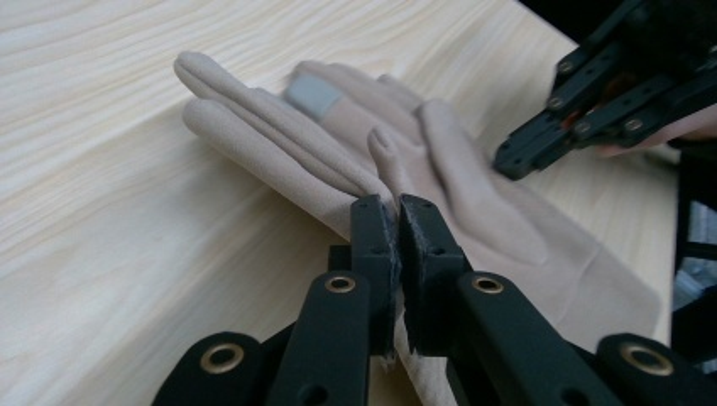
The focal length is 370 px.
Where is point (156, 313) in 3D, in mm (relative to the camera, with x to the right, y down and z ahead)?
(-76, 41, 136)

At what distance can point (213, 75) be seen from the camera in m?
0.142

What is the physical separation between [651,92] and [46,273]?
0.277m

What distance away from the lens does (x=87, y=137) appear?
0.521 ft

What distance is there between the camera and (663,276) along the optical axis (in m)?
0.243

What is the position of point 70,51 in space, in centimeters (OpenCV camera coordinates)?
(-14.0, -7.3, 17.6)

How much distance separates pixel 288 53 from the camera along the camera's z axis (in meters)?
0.229

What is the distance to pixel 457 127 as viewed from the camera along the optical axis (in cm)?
22.3

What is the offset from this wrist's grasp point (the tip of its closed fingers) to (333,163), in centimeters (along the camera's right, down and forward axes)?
(-1.9, -2.2, 2.2)

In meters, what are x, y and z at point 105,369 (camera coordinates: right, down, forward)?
(-0.086, 0.056, 0.123)

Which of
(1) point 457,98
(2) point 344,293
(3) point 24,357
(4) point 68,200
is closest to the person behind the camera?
(2) point 344,293

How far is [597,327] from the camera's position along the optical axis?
0.197m

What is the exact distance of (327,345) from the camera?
5.6 centimetres

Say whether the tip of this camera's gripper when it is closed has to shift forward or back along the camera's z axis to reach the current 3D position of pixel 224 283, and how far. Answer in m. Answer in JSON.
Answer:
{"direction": "forward", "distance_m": 0.036}

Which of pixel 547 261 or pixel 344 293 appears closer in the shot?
pixel 344 293

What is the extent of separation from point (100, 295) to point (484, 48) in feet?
1.044

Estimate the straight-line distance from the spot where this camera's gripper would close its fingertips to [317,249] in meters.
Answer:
0.065

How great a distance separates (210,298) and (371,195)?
0.078m

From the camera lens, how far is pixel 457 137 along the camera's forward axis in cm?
21.7

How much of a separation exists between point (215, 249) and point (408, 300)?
0.098 m

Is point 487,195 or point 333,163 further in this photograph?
point 487,195

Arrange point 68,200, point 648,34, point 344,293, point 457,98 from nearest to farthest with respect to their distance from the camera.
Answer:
point 344,293, point 68,200, point 648,34, point 457,98

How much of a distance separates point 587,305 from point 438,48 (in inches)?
8.24

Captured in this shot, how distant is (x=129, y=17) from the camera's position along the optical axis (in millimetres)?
199

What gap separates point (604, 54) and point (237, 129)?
7.94 inches

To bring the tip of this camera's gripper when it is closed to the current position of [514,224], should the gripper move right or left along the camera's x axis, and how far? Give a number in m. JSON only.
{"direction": "right", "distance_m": 0.077}

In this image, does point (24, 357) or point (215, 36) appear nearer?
point (24, 357)
